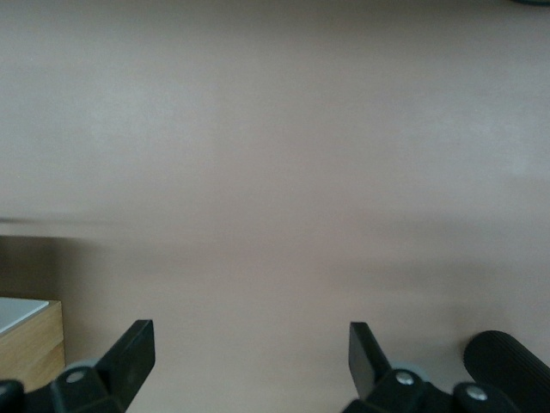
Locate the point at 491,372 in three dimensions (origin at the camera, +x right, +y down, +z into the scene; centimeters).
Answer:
(32.3, 24.8, 49.8)

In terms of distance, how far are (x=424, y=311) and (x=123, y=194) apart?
1.785 feet

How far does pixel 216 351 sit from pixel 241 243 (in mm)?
202

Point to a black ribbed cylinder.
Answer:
(511, 365)

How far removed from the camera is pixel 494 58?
496 millimetres

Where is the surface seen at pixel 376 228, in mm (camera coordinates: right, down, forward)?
(163, 34, 543)

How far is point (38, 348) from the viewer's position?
53.4 cm

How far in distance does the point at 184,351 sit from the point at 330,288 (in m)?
0.283

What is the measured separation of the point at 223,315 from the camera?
0.576 m

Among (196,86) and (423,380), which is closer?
(423,380)

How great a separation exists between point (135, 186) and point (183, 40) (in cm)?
24.3

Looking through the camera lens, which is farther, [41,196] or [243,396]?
[243,396]

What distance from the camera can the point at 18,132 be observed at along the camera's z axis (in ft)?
1.781

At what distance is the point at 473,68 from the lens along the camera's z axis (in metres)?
0.500

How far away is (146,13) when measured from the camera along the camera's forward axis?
0.507m

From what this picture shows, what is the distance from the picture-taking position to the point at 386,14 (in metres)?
0.493

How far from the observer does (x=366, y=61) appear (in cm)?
50.5

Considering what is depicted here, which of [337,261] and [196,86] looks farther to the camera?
[337,261]
